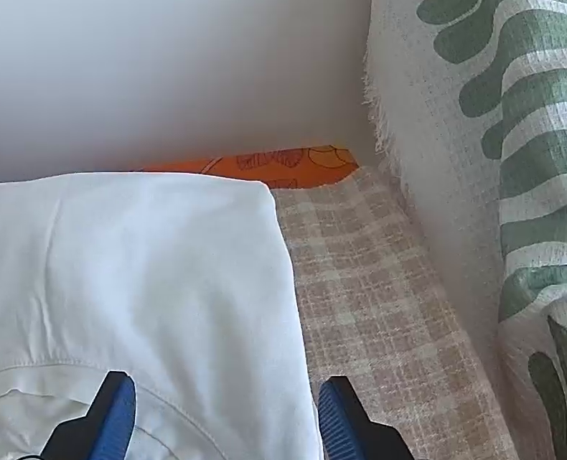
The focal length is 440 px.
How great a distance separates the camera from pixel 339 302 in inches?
12.37

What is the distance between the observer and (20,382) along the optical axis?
157 millimetres

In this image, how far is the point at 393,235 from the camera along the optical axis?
357 millimetres

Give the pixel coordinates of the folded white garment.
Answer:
(105, 315)

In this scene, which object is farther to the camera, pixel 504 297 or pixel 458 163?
pixel 458 163

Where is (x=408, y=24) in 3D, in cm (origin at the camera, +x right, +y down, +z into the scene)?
(12.0, -19.1, 37.1)

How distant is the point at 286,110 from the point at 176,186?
29.8 cm

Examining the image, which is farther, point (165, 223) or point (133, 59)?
point (133, 59)

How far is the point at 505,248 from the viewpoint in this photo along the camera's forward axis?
0.31 meters

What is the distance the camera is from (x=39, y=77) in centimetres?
41.3

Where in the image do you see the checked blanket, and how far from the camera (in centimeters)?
(371, 279), 32.8 centimeters

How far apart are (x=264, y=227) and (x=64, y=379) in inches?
4.65

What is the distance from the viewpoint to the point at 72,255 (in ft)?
0.63

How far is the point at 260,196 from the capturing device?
0.24 m

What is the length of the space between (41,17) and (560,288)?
51.6 centimetres

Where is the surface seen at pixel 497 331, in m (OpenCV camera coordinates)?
(0.175, 0.076, 0.324)

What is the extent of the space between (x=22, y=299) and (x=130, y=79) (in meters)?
0.33

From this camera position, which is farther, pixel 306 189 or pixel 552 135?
pixel 306 189

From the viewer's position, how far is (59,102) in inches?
17.25
